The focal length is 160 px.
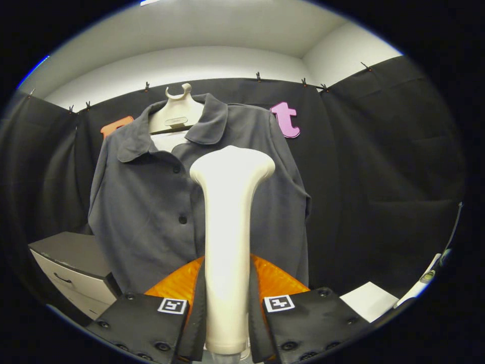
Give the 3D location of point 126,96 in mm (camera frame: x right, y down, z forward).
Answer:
(-847, -752, 805)

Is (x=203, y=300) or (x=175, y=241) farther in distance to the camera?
(x=175, y=241)

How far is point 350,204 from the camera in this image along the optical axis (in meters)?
0.905

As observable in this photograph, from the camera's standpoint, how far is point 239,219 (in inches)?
4.87

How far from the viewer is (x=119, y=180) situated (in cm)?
25.0

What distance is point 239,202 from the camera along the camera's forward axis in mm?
131

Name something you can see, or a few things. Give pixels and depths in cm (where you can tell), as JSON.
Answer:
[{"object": "dark grey button-up shirt", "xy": [141, 202], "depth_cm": 25.2}, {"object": "cream garment steamer", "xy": [228, 222], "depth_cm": 12.0}, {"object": "cream hanger", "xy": [176, 113]}]

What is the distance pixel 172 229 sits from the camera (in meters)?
0.250

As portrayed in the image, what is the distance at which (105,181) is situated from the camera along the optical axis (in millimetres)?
246

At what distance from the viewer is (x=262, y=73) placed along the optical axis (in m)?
1.133

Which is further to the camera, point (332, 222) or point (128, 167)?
point (332, 222)

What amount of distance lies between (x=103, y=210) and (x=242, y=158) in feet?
0.994

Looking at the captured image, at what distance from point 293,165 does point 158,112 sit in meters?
0.318

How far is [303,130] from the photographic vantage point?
101.0 centimetres

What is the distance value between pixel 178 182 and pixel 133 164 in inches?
4.12

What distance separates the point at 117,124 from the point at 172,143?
97.3 centimetres

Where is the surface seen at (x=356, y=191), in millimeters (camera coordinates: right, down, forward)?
(757, 67, 868)

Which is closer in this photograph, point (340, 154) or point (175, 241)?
point (175, 241)
